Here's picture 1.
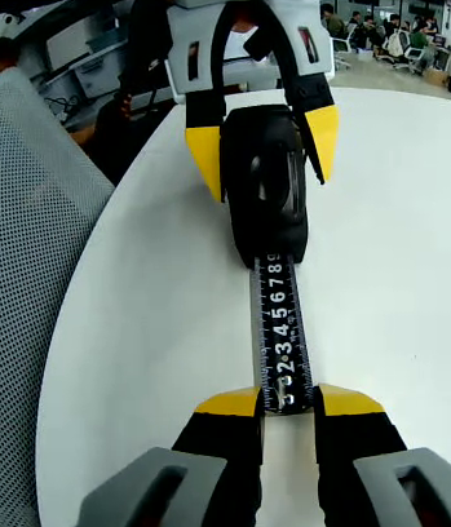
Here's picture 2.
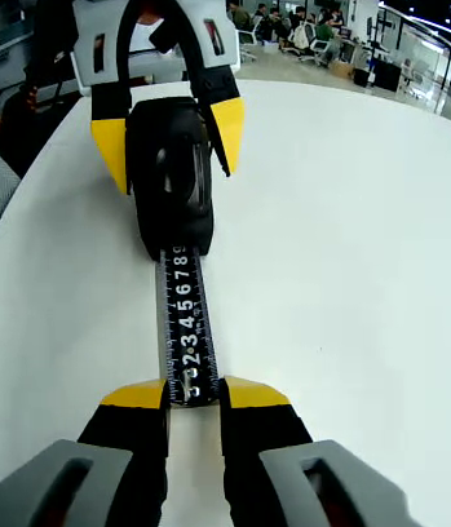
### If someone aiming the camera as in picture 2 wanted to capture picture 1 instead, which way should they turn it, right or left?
left

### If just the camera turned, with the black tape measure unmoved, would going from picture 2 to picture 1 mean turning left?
yes

